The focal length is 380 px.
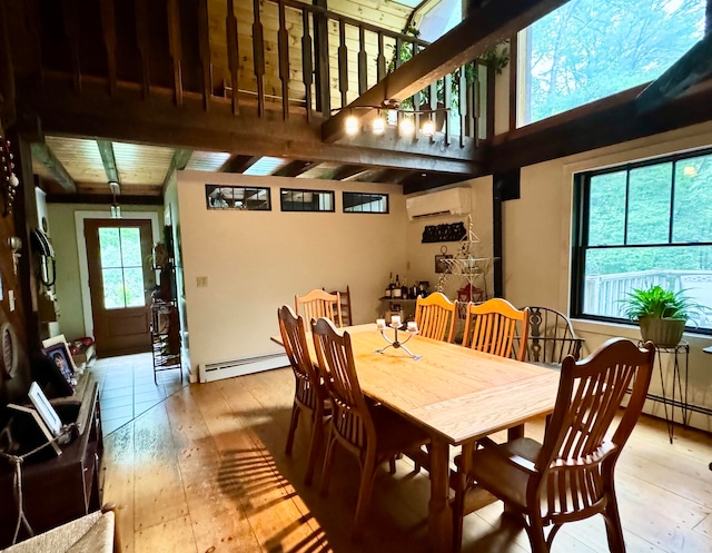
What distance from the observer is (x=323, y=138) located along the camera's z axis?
9.94 feet

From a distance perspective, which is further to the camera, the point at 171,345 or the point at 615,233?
the point at 171,345

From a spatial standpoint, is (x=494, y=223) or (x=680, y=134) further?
(x=494, y=223)

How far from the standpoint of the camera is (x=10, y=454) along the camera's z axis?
1.49 m

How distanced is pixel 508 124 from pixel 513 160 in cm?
39

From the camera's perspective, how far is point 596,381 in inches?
49.8

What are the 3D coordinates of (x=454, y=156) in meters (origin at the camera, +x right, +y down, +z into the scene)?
(0.97, -1.18, 3.75)

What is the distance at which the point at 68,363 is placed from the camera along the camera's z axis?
2.48 m

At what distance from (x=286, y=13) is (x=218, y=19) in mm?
670

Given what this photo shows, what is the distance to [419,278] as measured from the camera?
5.29 m

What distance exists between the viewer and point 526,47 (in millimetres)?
3721

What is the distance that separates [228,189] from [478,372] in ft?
11.4

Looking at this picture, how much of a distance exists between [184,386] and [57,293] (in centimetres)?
283

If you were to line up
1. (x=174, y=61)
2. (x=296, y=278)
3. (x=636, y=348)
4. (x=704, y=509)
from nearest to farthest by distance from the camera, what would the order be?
(x=636, y=348), (x=704, y=509), (x=174, y=61), (x=296, y=278)

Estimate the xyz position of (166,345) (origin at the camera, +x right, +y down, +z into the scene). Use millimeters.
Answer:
(-2317, 843, 4660)

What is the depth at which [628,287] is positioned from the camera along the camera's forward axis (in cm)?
318

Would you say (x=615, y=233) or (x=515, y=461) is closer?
(x=515, y=461)

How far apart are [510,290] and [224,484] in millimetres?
3190

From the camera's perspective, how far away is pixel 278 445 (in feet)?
9.09

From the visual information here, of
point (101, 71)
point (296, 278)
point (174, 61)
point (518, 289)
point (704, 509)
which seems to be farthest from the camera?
point (296, 278)

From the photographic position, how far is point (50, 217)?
5.32 meters

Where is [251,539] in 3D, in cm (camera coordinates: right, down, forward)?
(-51, 129, 187)

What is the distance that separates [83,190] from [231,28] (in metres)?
4.39
